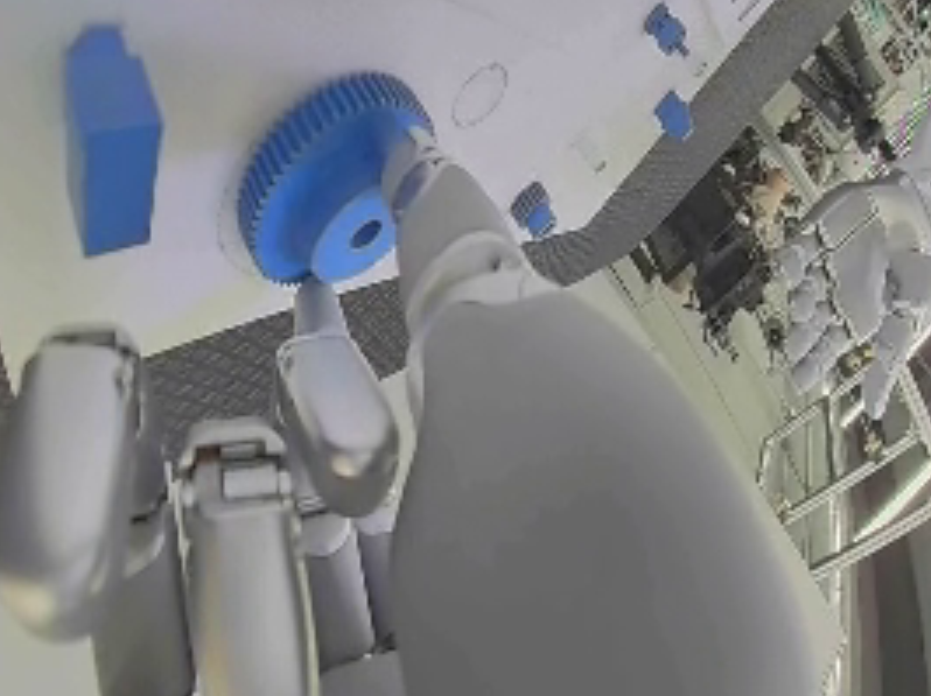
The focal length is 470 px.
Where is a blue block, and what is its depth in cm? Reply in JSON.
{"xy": [106, 134], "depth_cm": 5.4}
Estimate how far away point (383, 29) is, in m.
0.11
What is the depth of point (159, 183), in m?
0.09
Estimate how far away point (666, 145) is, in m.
0.38
